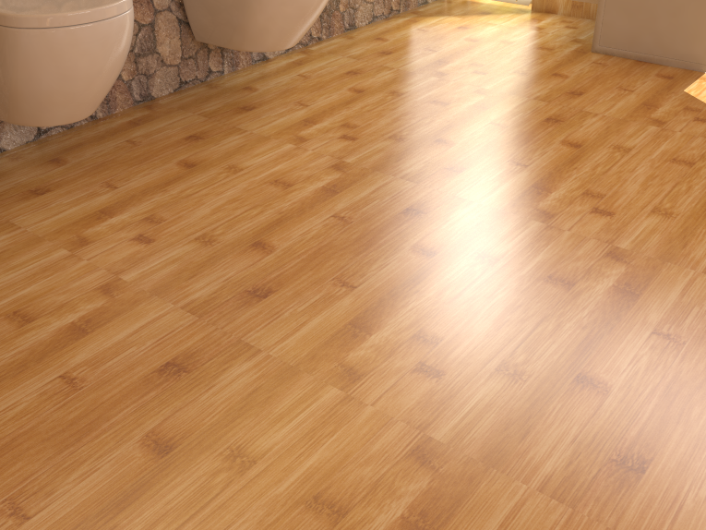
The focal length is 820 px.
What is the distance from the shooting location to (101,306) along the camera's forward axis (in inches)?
69.2

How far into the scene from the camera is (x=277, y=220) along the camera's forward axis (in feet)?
6.89

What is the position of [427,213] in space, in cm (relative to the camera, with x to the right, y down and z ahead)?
(19, -13, 214)

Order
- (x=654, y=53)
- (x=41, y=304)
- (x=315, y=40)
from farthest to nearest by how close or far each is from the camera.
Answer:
1. (x=315, y=40)
2. (x=654, y=53)
3. (x=41, y=304)

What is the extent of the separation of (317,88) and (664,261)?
150 cm

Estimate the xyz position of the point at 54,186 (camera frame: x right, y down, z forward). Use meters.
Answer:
(-0.84, -0.22, 2.27)

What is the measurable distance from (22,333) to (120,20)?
843 millimetres

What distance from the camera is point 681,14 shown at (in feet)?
10.2

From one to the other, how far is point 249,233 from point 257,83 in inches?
46.0

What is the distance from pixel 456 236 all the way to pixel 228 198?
63 centimetres

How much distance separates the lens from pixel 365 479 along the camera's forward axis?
134cm

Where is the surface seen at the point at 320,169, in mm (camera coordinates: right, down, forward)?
(-94, -278, 2373)

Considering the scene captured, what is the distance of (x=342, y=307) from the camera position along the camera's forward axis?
1763mm

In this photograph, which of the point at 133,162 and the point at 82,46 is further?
the point at 133,162

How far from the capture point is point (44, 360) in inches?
62.7

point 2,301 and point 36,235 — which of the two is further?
point 36,235

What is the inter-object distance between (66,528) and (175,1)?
2024 mm

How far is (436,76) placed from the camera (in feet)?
10.2

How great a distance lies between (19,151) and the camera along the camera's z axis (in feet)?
8.12

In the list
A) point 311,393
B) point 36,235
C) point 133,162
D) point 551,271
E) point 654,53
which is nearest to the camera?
point 311,393

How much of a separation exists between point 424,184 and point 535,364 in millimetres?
822

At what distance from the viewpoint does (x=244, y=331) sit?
168cm

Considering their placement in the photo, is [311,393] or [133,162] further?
[133,162]
